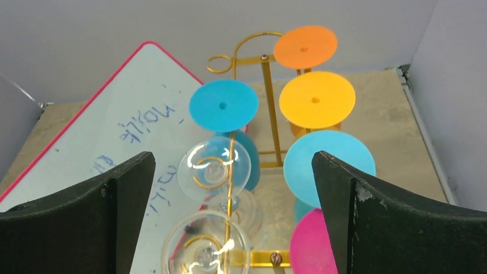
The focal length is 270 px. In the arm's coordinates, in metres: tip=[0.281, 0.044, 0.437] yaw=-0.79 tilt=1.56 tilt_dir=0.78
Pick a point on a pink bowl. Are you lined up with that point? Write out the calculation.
Pink bowl: pixel (310, 248)
Spot straight below the gripper: (258, 213)
Error right in the picture ≈ 0.036 m
Error up in the picture ≈ -0.027 m
Picture right, in the arm's axes = (cos(yaw), sin(yaw)) = (cos(-0.79), sin(-0.79)) = (0.704, -0.710)
Picture up, in the arm's axes = (-sin(yaw), cos(yaw)) = (0.710, 0.704)
Move = error right × picture right + error up × picture up = 0.036 × (0.704, -0.710) + (-0.027) × (0.710, 0.704) = (0.006, -0.045) m
Goal = tip + move = (0.281, 0.044) + (0.006, -0.045) = (0.287, -0.001) m
Length of the move = √(0.006² + (-0.045)²) = 0.045 m
Lined up (within 0.02 m)? 0.045 ≥ 0.02, so no
